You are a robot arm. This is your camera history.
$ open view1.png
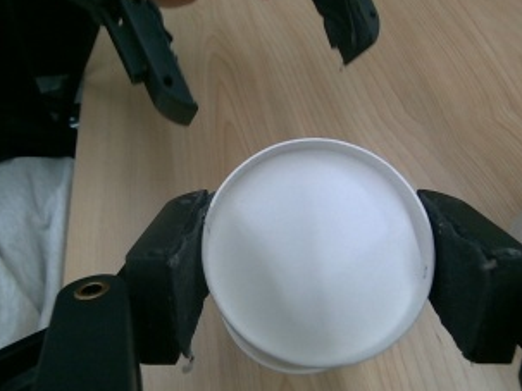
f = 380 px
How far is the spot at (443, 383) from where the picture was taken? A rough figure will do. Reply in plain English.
The distance between the lens and the spot at (443, 383) is 17 centimeters.
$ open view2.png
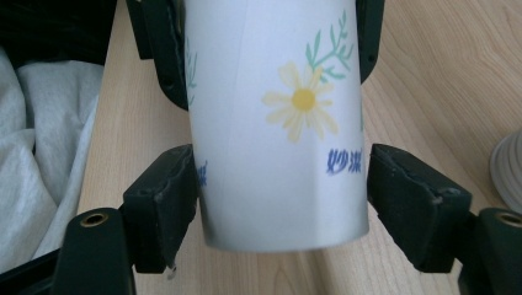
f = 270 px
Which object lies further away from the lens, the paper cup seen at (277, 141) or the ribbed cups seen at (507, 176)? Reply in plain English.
Comparing the paper cup seen at (277, 141) with the ribbed cups seen at (507, 176), the object at greater depth is the ribbed cups.
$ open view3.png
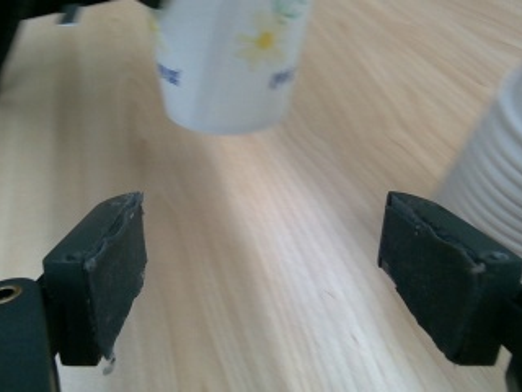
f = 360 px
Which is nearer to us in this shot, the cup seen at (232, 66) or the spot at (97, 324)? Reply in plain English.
For the cup seen at (232, 66) versus the spot at (97, 324), closer to the camera is the spot at (97, 324).
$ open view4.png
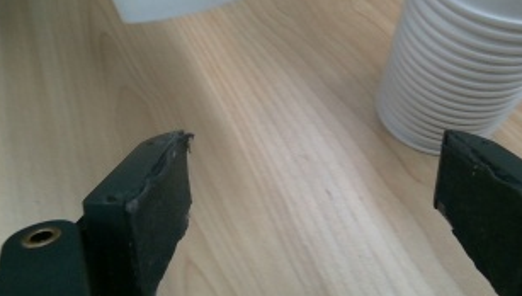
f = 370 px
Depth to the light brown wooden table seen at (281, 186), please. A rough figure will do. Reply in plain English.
Seen from the camera, the light brown wooden table seen at (281, 186) lies at a depth of 20 centimeters.
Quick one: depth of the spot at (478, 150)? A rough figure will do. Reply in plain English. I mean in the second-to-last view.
The spot at (478, 150) lies at roughly 15 centimeters from the camera.
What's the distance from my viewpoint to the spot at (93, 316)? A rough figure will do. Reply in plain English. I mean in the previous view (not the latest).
The z-distance from the camera to the spot at (93, 316) is 7 centimeters.
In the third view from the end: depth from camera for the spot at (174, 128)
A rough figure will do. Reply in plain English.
The picture puts the spot at (174, 128) at a depth of 20 centimeters.
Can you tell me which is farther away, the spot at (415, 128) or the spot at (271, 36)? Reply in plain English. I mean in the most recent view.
Checking the spot at (415, 128) against the spot at (271, 36), the farther from the camera turns out to be the spot at (271, 36).
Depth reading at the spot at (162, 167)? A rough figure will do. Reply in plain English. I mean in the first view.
Along the camera's viewing axis, the spot at (162, 167) is 28 centimeters out.
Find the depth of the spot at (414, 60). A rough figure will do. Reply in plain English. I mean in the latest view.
The depth of the spot at (414, 60) is 17 centimeters.
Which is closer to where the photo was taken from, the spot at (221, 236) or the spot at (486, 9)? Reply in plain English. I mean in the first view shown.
Comparing how far the spot at (221, 236) and the spot at (486, 9) are from the camera, the nearer is the spot at (221, 236).
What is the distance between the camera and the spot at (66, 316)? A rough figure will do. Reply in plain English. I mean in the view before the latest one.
From where the picture was taken, the spot at (66, 316) is about 7 centimeters away.
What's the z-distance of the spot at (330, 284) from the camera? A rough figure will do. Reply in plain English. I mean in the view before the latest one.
As far as I can tell, the spot at (330, 284) is 20 centimeters from the camera.
